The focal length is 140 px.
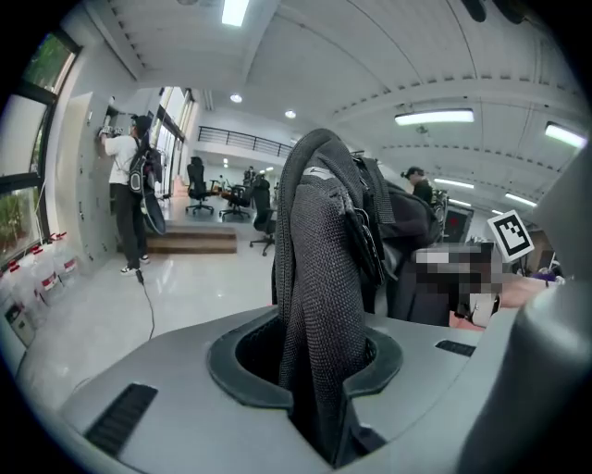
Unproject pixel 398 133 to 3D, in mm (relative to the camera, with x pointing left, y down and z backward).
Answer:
(-2254, -2340, -2364)

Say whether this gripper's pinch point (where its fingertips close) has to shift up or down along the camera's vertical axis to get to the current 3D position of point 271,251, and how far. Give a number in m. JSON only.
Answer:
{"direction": "down", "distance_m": 0.197}

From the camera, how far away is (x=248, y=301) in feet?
3.971

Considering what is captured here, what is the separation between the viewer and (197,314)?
90.8 centimetres

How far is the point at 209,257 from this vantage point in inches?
67.17

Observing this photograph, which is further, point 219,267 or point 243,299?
point 219,267

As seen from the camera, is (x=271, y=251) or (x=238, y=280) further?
(x=271, y=251)

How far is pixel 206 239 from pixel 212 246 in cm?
24.4

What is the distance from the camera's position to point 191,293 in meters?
1.084

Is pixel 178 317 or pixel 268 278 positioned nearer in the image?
pixel 178 317

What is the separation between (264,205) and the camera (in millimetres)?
2145

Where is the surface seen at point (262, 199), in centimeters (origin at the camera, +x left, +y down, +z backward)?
(58.8, -58.6, -214.5)

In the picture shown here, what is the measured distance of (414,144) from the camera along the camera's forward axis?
2.490m

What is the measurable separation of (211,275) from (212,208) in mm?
2237

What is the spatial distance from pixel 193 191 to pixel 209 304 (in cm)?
251.4

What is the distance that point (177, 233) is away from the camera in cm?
172.9

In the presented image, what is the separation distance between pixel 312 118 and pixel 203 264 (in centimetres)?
333.6

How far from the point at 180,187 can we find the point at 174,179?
43.0cm

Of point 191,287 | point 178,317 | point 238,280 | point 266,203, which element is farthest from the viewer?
point 266,203

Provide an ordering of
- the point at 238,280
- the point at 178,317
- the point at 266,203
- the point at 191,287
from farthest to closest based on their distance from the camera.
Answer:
the point at 266,203
the point at 238,280
the point at 191,287
the point at 178,317

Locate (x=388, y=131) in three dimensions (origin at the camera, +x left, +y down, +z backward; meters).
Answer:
(-2.040, -2.403, -2.452)

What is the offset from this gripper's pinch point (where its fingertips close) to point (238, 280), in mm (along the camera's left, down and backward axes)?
(690, 437, -1345)

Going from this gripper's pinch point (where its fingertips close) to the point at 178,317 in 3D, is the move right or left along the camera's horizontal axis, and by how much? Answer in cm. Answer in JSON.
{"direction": "left", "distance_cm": 95.9}

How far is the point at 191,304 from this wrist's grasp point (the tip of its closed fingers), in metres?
1.395

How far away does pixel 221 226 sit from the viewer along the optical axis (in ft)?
7.655

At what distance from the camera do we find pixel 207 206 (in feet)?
9.486

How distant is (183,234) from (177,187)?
4266mm
